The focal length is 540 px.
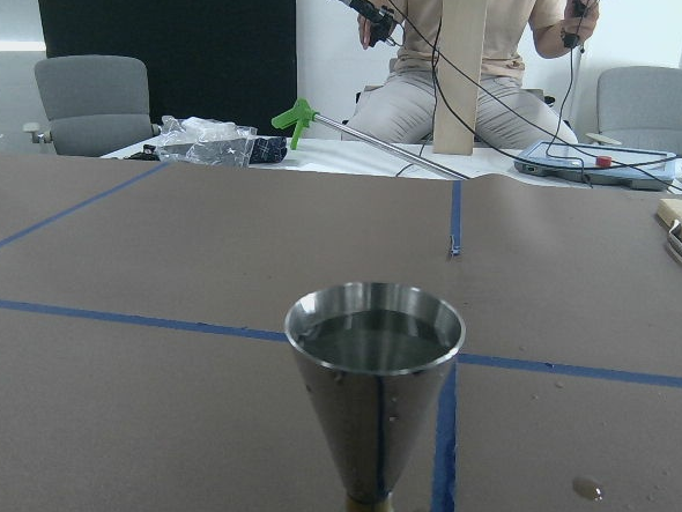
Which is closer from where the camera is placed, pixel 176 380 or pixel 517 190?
pixel 176 380

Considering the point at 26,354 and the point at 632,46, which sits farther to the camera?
the point at 632,46

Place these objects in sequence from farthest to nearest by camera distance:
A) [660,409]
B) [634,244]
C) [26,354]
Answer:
[634,244] → [26,354] → [660,409]

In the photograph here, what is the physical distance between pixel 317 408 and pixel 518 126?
1452 mm

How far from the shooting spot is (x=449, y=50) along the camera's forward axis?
3.905 ft

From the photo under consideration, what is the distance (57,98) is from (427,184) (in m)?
2.117

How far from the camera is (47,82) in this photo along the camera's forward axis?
2228 mm

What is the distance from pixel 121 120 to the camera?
238.9 cm

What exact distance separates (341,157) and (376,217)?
706 millimetres

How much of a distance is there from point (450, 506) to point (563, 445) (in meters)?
0.072

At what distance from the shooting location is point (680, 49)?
2242 mm

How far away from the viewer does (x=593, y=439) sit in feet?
0.870

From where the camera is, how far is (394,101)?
1.515 meters

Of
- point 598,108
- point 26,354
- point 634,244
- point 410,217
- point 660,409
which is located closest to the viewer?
point 660,409

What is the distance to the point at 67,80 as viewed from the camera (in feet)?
7.430

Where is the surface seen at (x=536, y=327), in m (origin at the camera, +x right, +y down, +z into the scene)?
(0.133, 0.049, 0.362)

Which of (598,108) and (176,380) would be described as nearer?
(176,380)

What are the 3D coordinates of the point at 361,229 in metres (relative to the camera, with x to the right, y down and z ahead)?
(0.020, -0.026, 0.532)

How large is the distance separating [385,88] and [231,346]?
1.359 m

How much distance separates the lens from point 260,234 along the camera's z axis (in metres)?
0.519

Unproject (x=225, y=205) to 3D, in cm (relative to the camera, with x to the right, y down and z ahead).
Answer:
(-12.7, -5.6, 59.8)

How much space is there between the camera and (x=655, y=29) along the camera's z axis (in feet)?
7.315

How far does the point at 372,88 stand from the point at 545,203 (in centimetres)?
108.7
